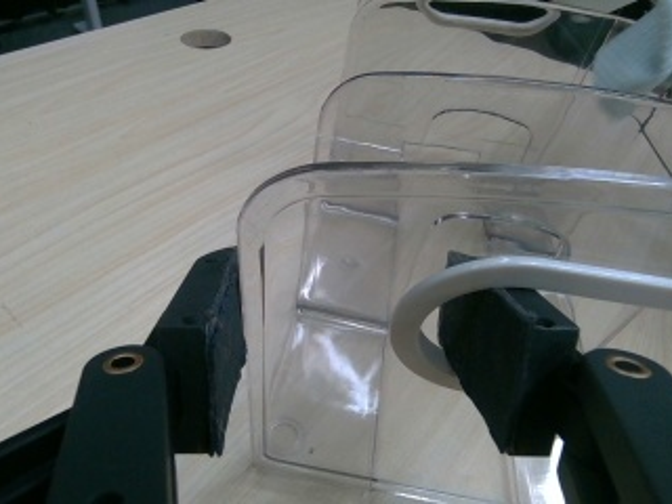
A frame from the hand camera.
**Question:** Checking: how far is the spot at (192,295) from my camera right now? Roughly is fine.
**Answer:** Roughly 8 cm

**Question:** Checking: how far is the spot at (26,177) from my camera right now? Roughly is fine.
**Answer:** Roughly 27 cm

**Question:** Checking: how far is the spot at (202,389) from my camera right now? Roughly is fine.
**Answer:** Roughly 7 cm

